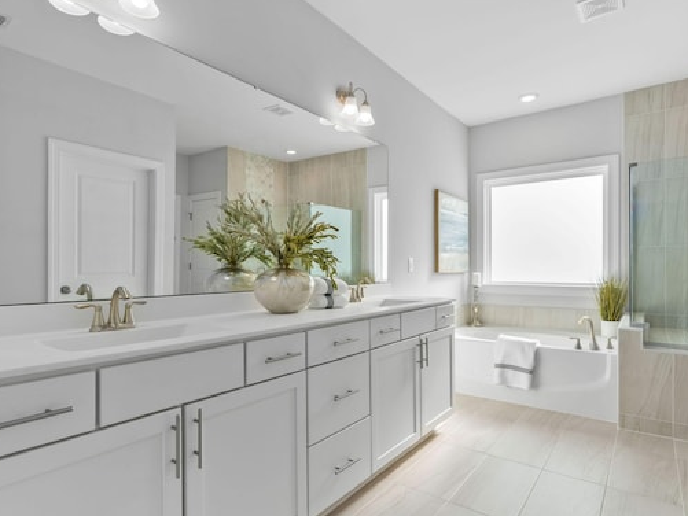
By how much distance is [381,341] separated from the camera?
6.87 feet

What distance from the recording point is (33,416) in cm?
102

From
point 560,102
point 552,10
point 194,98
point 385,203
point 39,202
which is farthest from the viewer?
point 560,102

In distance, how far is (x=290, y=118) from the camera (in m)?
2.32

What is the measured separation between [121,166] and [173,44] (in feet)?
1.81

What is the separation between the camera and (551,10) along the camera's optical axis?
2.42 m

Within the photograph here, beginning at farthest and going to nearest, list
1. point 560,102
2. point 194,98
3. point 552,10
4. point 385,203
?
point 560,102 → point 385,203 → point 552,10 → point 194,98

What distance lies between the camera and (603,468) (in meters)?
2.25

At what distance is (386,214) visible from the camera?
9.92 ft

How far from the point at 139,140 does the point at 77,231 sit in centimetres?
42

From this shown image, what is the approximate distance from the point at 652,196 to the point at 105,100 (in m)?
3.13

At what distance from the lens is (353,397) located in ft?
6.24

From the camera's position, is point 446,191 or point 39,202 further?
point 446,191

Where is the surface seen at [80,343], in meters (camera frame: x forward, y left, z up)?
(1.38, 0.82, -0.27)

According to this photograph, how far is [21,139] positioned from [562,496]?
2.56 m

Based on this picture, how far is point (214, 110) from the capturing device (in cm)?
197

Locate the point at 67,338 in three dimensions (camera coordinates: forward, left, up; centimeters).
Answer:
(137, 85, -25)

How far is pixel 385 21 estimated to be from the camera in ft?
8.33

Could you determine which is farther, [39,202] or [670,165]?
[670,165]

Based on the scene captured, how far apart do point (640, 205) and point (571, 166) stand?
0.93 metres

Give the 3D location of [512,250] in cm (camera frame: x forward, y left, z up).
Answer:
(411, -159, 7)

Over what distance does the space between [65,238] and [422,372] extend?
1.80 m

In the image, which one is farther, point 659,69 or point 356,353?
point 659,69
